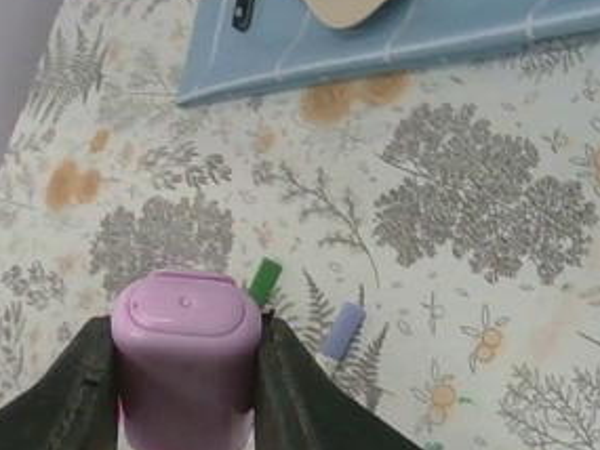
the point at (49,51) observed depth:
29.9 inches
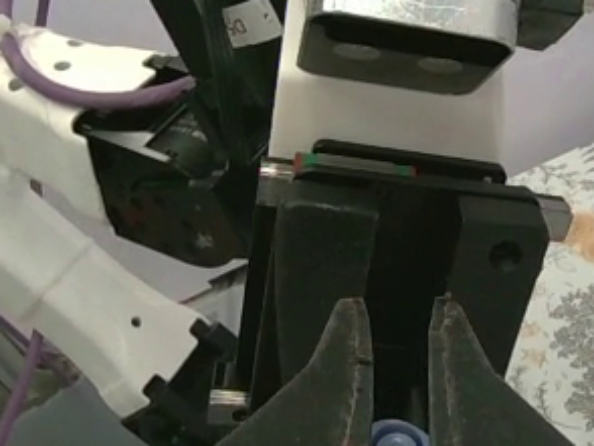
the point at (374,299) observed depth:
7.8 inches
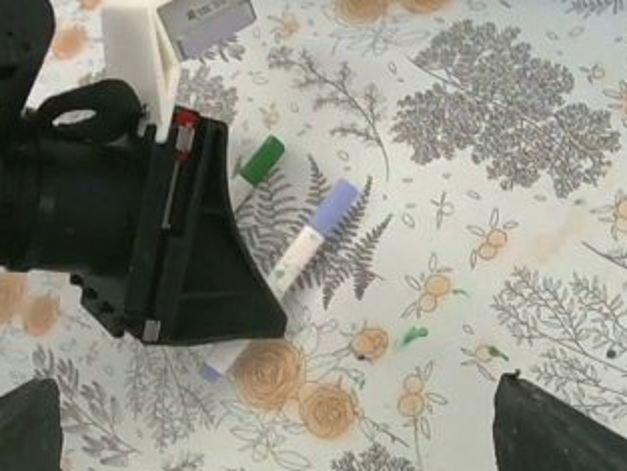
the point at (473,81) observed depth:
17.0 inches
